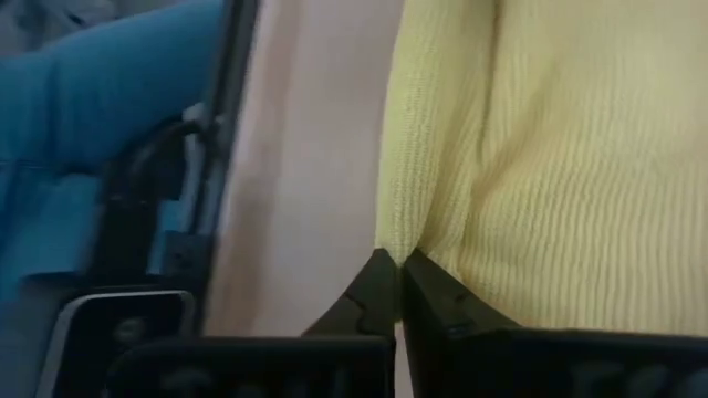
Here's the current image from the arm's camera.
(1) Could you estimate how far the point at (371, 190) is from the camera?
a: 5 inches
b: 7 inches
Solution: a
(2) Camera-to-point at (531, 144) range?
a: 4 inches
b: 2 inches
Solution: a
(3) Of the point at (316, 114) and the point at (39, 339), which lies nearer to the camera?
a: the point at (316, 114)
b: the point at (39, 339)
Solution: b
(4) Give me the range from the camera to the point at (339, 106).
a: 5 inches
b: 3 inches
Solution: a
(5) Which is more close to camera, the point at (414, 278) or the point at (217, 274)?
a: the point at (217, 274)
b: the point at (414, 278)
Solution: b
